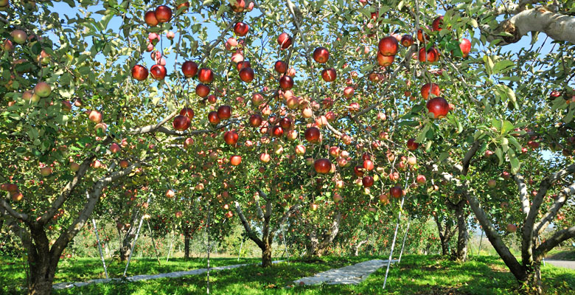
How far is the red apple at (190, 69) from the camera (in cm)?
252.7
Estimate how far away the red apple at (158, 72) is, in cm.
246.7
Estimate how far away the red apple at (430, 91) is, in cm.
207.6
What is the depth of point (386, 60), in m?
2.195
